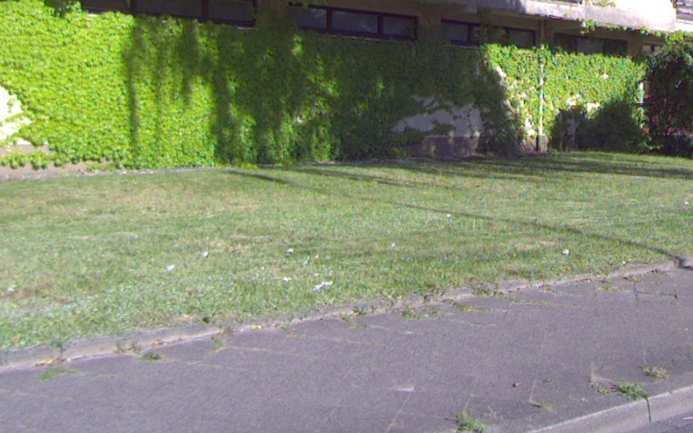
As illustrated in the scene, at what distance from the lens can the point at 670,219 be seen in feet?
28.6

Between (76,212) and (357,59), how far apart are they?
9594 mm

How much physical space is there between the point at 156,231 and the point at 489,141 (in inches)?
539

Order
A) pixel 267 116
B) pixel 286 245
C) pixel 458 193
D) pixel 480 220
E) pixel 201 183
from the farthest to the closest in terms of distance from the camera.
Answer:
pixel 267 116
pixel 201 183
pixel 458 193
pixel 480 220
pixel 286 245

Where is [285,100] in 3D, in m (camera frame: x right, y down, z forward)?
(-1.20, -2.22, 16.80)

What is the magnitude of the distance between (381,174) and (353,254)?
628cm

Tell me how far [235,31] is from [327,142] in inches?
117

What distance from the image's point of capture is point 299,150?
17.0 m

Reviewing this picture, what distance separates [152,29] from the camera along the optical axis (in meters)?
15.0

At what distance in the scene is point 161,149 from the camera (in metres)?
15.3

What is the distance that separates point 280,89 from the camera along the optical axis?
54.6 feet

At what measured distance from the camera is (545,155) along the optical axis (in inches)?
704

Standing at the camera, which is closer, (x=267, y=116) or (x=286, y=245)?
(x=286, y=245)

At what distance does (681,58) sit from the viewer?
60.8ft

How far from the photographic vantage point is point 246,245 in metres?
7.38

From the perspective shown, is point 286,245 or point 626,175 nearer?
point 286,245

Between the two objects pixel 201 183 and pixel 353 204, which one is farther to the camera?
pixel 201 183

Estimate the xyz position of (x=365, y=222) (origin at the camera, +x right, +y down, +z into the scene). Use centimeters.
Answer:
(20, 5, 855)

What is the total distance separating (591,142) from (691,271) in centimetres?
1574

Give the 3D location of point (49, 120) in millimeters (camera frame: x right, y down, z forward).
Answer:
(-4726, -1516, 14154)

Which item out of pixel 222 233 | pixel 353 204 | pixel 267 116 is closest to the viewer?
pixel 222 233

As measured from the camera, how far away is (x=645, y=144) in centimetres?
1982

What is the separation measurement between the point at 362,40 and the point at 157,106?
4.78m
